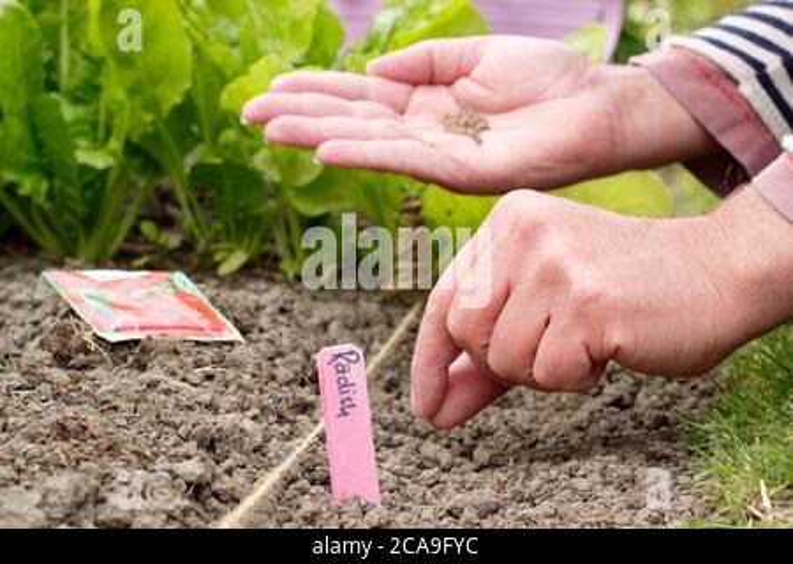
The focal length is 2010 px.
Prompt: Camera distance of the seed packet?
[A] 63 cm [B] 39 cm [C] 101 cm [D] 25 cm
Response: [C]

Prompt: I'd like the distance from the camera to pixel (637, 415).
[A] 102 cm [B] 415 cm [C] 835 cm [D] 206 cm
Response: [A]

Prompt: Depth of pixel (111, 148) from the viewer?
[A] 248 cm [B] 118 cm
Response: [B]

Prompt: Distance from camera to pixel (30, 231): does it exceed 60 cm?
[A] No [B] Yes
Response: [B]

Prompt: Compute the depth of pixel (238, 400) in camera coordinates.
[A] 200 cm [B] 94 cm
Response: [B]

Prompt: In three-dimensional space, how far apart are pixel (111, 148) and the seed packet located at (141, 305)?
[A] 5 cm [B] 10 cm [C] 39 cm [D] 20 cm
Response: [D]

